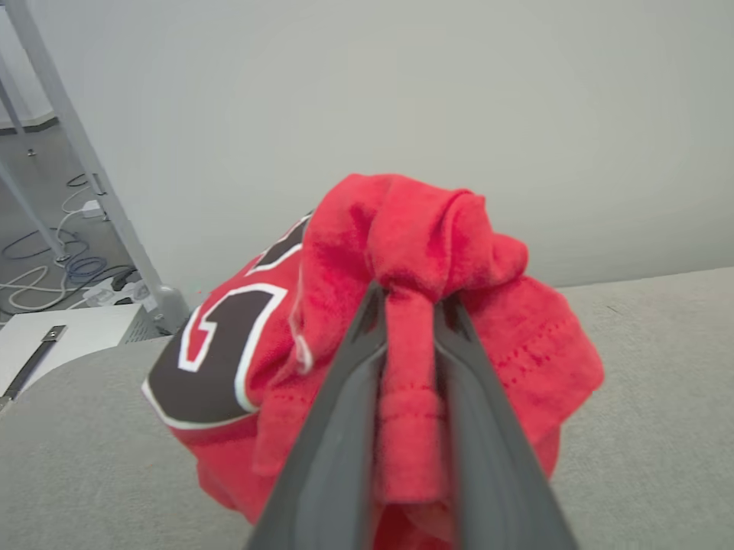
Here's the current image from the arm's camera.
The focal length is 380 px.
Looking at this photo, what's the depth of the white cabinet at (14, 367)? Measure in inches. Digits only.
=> 25.8
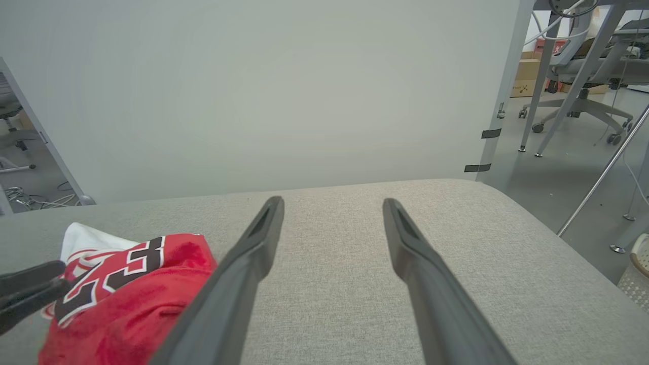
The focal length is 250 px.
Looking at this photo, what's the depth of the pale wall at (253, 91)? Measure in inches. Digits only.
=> 22.5
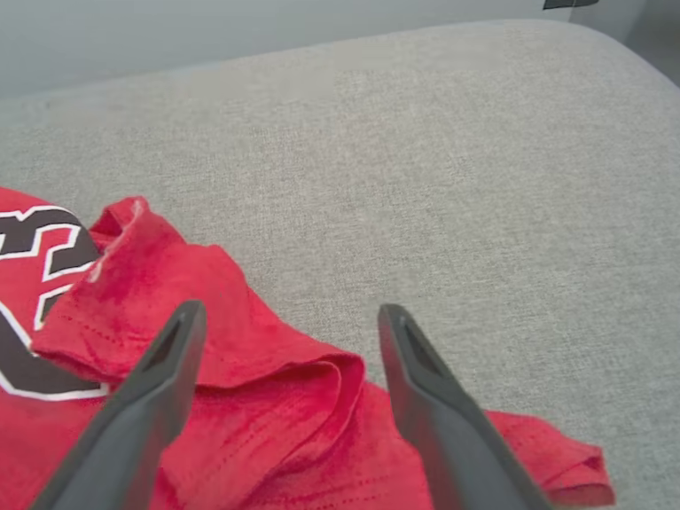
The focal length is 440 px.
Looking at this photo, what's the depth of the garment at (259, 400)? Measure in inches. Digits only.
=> 5.4
